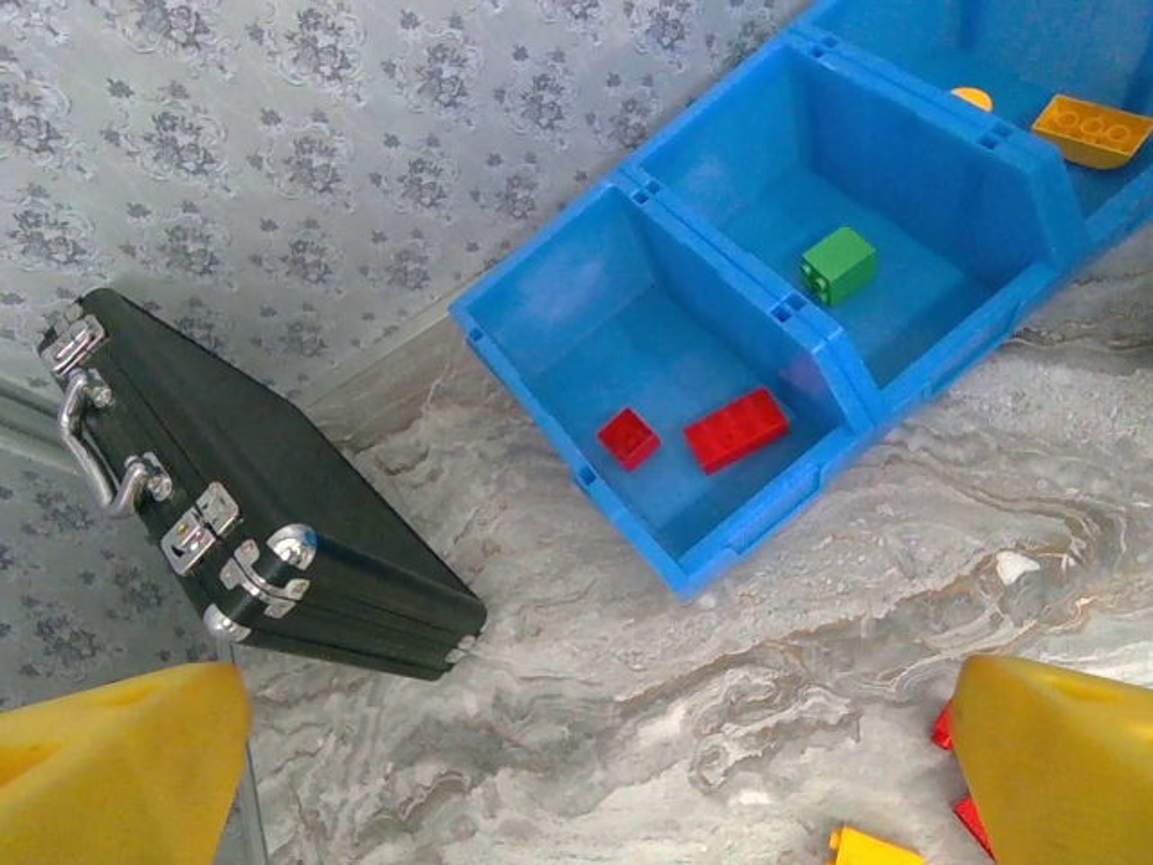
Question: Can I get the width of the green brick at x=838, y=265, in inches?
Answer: roughly 1.9 in

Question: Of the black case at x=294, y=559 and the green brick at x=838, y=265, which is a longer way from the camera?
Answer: the green brick

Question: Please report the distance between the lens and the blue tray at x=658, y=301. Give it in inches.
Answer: roughly 22.0 in

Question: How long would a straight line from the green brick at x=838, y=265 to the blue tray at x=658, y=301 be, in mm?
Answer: roughly 139 mm

